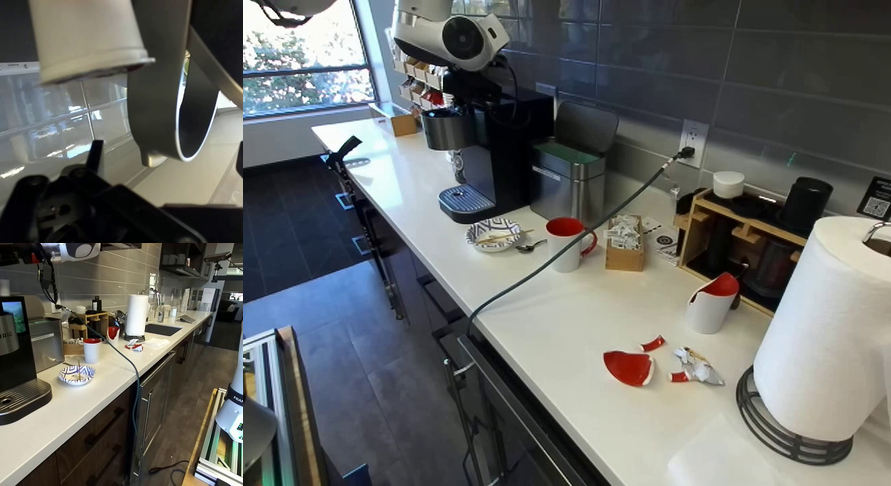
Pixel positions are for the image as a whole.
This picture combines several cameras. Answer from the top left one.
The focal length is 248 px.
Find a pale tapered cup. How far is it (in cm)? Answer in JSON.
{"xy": [91, 37], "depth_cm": 8.3}
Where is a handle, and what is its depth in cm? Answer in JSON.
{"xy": [158, 114], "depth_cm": 14.4}
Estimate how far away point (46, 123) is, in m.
0.440
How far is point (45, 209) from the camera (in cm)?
10.1
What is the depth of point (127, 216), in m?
0.081
